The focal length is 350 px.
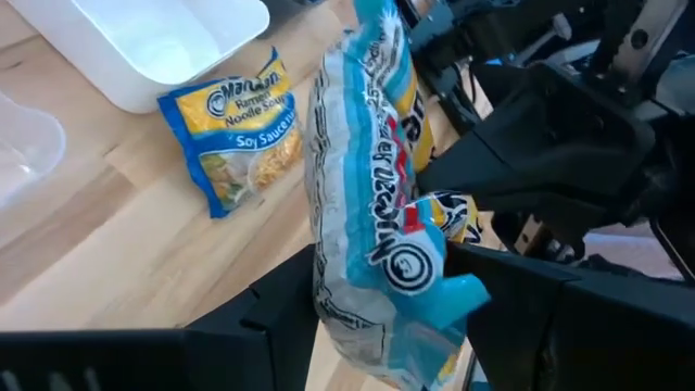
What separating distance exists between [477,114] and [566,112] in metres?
0.580

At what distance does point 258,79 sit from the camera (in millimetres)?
317

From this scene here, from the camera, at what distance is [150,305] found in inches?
10.75

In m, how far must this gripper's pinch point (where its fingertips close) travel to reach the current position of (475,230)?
0.035

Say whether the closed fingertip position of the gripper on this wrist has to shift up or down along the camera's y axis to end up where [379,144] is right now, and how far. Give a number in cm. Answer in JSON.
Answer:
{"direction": "up", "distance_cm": 3.3}

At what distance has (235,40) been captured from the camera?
1.119ft

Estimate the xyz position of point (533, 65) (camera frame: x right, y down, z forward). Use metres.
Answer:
(0.089, -0.065, 0.169)

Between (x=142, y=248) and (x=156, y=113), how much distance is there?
117 millimetres

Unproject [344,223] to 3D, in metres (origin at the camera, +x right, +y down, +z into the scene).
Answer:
(-0.001, 0.006, 0.085)

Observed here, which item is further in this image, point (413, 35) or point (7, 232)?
point (413, 35)

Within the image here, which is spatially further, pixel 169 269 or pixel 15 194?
pixel 169 269

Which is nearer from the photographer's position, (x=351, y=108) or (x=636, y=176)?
(x=351, y=108)

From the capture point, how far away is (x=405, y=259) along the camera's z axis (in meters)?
0.076

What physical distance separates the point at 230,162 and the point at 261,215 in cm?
7.5

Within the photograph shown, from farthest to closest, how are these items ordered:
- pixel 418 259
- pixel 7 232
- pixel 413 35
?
1. pixel 413 35
2. pixel 7 232
3. pixel 418 259

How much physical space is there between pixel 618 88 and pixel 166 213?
0.311 meters

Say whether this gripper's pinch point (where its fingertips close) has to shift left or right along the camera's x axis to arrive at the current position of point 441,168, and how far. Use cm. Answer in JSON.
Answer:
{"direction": "right", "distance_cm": 2.9}

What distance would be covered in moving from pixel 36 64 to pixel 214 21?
0.150 meters

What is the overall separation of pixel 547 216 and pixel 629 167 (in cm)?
3.9

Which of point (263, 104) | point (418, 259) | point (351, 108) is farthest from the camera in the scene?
point (263, 104)

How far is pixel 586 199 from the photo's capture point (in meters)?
0.159

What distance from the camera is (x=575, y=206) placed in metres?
0.159

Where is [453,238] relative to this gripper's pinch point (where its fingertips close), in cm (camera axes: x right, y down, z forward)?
(2.2, -0.7, -0.1)

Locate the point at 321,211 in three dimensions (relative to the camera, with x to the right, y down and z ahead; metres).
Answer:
(-0.007, 0.003, 0.089)

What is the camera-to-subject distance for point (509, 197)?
15.2cm

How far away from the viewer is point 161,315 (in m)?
0.277

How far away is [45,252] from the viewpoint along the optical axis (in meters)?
0.235
